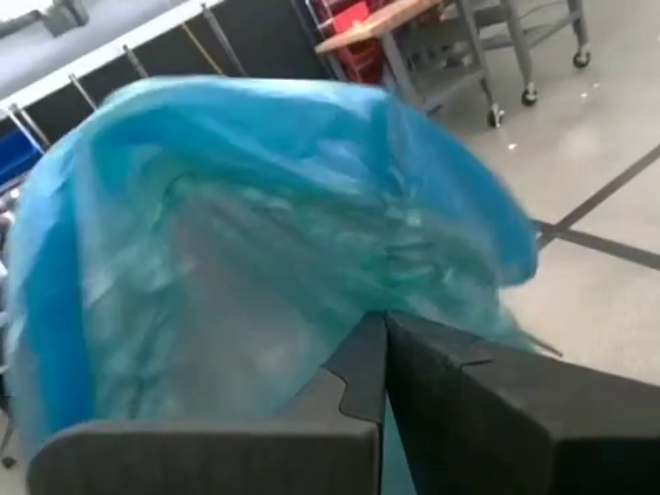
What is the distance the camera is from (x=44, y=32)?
4010 millimetres

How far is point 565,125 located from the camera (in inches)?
103.08

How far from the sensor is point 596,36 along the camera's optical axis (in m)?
3.53

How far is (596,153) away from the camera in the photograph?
2.23 m

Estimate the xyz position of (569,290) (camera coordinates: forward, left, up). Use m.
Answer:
(1.585, -0.869, -0.157)

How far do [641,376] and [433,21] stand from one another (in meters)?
3.00

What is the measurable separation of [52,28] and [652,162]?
4.68 meters

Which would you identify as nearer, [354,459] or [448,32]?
[354,459]

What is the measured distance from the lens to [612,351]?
130.8 cm

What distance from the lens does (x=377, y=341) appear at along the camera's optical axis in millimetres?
84

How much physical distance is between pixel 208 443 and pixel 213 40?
15.580 feet

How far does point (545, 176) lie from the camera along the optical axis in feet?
7.47

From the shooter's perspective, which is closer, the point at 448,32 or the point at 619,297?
the point at 619,297

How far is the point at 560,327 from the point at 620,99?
1.83m

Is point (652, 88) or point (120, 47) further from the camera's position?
point (120, 47)

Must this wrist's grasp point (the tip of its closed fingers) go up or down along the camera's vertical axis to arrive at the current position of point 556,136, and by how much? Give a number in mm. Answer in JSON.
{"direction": "up", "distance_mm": 666}

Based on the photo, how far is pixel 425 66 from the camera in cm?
355.1

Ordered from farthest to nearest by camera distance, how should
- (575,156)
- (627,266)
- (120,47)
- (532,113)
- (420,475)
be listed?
(120,47)
(532,113)
(575,156)
(627,266)
(420,475)

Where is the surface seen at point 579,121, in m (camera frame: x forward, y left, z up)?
(2.567, -1.461, 0.737)

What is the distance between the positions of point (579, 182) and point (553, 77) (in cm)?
160.5

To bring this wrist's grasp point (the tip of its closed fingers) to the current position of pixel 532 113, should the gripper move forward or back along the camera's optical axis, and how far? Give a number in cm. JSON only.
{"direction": "forward", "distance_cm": 287.1}

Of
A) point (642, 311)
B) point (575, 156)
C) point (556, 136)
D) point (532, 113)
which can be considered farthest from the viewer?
point (532, 113)

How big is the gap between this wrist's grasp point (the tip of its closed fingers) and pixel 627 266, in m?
1.78

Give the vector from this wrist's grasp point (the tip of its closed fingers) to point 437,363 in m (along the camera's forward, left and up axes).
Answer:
(-0.036, -0.005, 0.001)

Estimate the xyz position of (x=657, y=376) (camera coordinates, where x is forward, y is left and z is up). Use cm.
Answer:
(118.8, -90.0, -35.3)

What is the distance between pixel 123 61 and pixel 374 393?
489.2cm

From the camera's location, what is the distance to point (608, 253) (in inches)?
64.68
